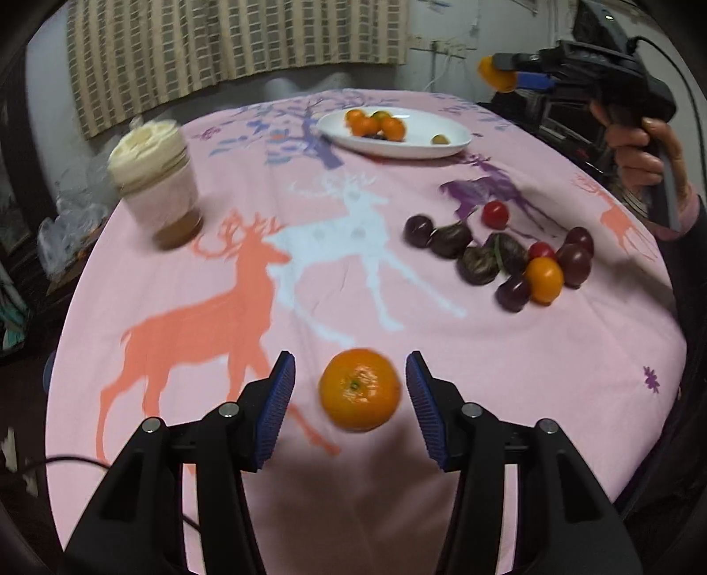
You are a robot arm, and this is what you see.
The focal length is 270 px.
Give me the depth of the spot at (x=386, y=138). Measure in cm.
~37.1 cm.

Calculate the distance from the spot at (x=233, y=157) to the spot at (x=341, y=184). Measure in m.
~0.206 m.

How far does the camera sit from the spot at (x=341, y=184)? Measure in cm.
~29.9 cm.

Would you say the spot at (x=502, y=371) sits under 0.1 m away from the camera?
No.

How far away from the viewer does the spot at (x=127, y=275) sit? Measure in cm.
~20.8 cm.

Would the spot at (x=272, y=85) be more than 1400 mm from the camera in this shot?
No.

